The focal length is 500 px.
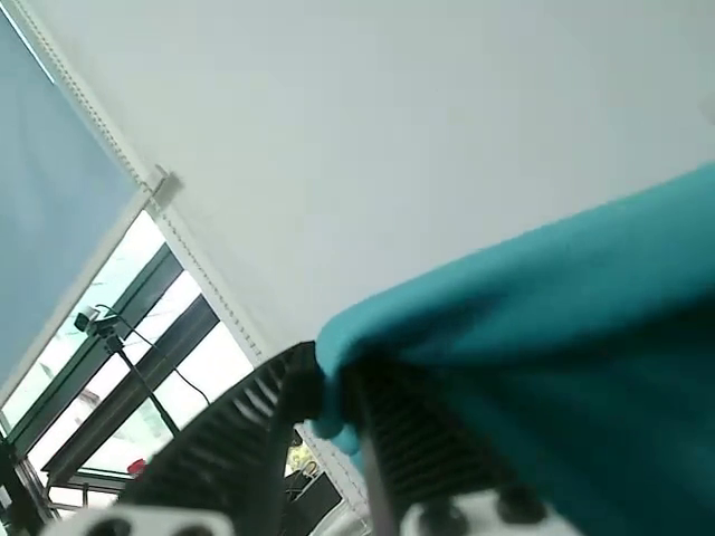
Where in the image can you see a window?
[122,367]

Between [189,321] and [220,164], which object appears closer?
[220,164]

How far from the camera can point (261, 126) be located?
0.68m

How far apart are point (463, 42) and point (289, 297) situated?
0.38 metres

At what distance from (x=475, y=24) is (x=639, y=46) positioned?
15.9 cm

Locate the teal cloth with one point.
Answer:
(536, 357)

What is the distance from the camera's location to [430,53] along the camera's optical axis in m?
0.55

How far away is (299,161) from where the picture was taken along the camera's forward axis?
0.66 m

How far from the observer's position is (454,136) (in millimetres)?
556

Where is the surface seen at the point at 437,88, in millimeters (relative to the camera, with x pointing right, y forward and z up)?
(90, 557, 199)

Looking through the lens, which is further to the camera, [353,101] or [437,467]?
[353,101]

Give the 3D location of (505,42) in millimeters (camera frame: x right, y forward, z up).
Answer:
(153, 516, 231)

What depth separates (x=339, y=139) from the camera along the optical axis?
62.4cm

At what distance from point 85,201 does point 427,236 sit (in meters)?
0.79

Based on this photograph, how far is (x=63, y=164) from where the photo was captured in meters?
1.05

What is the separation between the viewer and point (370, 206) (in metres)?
0.62

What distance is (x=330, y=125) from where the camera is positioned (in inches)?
24.72

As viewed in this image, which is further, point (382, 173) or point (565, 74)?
point (382, 173)

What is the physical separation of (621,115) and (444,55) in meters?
0.19
